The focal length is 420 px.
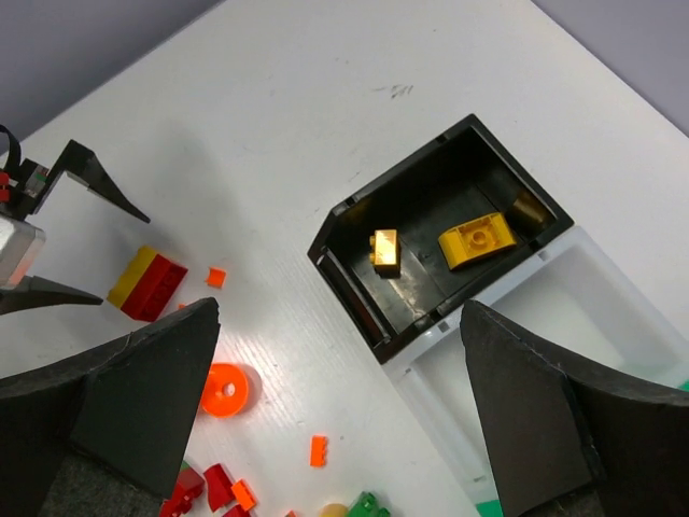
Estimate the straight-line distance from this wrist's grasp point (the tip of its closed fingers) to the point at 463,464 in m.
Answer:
0.229

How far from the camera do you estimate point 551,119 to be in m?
0.413

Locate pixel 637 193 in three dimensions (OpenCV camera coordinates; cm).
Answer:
(25.9, -5.8, 38.1)

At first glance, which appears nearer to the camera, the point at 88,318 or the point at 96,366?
the point at 96,366

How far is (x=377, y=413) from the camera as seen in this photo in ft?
1.210

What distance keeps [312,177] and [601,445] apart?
0.399 metres

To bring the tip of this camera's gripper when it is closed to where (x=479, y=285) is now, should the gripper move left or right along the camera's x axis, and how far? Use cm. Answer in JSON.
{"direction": "right", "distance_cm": 9.7}

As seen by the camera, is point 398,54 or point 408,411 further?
point 398,54

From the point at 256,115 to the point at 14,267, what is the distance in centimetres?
29.7

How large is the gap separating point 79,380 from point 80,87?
0.606 meters

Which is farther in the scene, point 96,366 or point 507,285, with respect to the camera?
point 507,285

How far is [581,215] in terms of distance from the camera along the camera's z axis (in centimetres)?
38.5

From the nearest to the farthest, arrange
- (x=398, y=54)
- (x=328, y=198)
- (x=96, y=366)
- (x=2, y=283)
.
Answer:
1. (x=96, y=366)
2. (x=2, y=283)
3. (x=328, y=198)
4. (x=398, y=54)

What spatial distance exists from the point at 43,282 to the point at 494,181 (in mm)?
392

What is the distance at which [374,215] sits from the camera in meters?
0.377

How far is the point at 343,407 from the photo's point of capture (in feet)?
1.230

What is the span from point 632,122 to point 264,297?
39.1 cm

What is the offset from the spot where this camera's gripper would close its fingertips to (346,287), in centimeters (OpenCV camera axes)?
(-0.1, 0.7, 21.1)

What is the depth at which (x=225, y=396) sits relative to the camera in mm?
382

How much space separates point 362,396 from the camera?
0.374 metres

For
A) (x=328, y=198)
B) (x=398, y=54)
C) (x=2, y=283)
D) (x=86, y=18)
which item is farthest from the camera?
(x=86, y=18)

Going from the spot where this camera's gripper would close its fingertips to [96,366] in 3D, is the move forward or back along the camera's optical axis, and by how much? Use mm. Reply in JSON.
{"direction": "back", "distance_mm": 63}

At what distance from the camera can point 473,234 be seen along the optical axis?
0.372 metres

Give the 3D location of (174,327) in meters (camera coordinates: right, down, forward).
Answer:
(-0.049, 0.020, 0.116)

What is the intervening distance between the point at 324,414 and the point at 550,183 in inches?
11.74

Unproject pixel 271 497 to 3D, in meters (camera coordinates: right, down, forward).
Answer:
(-0.071, 0.209, 0.365)

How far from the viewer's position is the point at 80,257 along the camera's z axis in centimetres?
45.8
